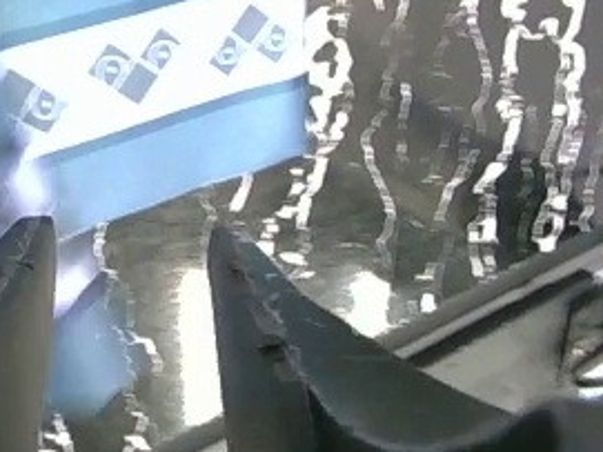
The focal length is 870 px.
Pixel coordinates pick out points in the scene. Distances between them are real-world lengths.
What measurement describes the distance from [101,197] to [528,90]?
267 millimetres

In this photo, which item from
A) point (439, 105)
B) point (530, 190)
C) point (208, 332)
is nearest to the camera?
point (208, 332)

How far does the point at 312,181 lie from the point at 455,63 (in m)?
0.099

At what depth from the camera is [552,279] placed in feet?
2.031

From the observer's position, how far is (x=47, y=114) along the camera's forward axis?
31.7cm

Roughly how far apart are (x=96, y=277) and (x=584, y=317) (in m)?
0.398

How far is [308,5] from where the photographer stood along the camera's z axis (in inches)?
14.83

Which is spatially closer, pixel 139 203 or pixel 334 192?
pixel 139 203

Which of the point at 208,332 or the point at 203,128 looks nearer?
the point at 203,128

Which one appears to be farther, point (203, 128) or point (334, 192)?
point (334, 192)

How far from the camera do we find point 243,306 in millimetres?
129

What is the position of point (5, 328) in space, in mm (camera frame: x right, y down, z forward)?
(-39, 14, 112)

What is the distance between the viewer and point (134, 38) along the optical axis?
327mm

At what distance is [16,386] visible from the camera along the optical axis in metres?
0.125

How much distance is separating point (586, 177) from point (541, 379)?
6.12 inches

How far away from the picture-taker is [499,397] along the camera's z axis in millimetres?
628

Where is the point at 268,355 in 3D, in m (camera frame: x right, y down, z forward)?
(-0.004, 0.016, 0.111)

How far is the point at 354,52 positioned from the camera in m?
0.407

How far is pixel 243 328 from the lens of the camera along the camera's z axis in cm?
12.8

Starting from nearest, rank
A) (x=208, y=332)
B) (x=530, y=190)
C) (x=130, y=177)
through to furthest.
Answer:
(x=130, y=177), (x=208, y=332), (x=530, y=190)

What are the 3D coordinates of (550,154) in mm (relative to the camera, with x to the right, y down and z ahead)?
(146, -44, 549)

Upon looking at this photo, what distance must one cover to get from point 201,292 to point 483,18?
0.657ft

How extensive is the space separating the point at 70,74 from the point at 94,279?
0.095 meters
